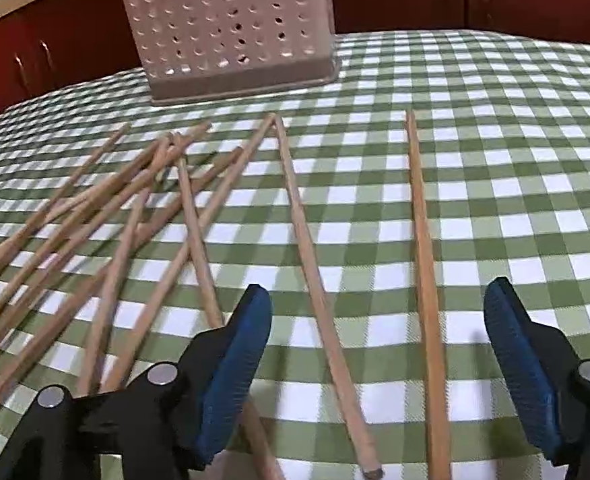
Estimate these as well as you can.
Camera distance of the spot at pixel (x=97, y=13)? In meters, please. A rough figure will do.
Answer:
0.73 m
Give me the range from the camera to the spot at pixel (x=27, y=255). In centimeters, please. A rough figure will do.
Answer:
23 cm
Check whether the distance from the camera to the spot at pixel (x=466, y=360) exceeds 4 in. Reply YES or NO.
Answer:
YES
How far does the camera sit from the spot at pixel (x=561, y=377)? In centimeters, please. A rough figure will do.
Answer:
7 cm
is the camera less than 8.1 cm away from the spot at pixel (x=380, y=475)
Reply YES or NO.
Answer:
NO
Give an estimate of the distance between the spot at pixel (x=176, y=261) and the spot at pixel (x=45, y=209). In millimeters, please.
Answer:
147 mm
